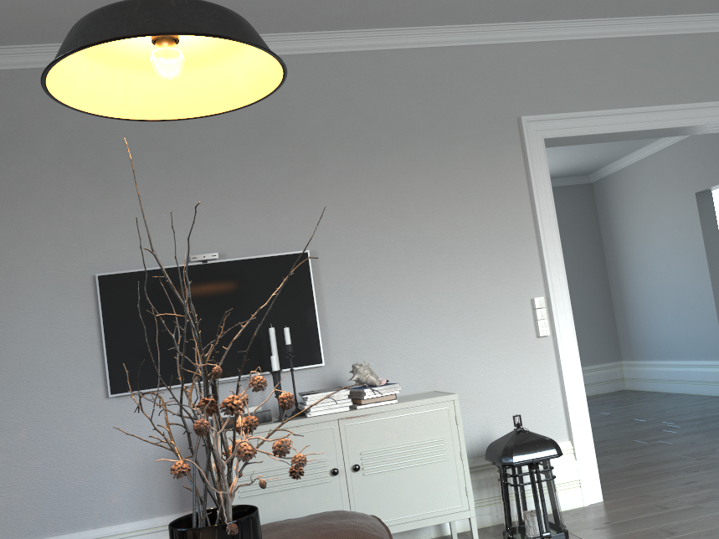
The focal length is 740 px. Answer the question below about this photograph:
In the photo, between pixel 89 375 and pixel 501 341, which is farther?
pixel 501 341

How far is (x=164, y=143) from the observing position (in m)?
3.87

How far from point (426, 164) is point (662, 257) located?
504cm

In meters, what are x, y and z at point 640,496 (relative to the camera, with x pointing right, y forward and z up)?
(1.55, 4.03, -1.25)

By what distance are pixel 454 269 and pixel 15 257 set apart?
88.2 inches

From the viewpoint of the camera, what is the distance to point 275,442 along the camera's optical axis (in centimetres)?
134

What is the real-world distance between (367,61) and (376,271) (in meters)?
1.17

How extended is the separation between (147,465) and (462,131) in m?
2.43

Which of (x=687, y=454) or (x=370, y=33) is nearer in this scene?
(x=370, y=33)

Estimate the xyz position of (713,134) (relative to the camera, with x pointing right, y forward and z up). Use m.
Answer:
(3.44, 7.11, 1.31)

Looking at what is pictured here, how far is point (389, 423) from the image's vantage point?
3385mm

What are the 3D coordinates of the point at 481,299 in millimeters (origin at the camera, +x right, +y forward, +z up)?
(676, 4086, -164)

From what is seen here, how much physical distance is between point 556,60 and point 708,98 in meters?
1.02

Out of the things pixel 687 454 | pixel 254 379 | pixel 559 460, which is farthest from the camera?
pixel 687 454

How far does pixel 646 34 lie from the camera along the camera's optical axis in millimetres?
4465

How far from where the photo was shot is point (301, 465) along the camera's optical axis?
123cm

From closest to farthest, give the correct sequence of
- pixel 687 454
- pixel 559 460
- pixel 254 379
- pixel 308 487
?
pixel 254 379 → pixel 308 487 → pixel 559 460 → pixel 687 454

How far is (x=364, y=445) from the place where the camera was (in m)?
3.35

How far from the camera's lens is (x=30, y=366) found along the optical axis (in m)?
3.63

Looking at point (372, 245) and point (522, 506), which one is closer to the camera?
point (522, 506)

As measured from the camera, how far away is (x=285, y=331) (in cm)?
353

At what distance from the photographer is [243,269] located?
3829 mm

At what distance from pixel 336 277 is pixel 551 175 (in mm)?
5778
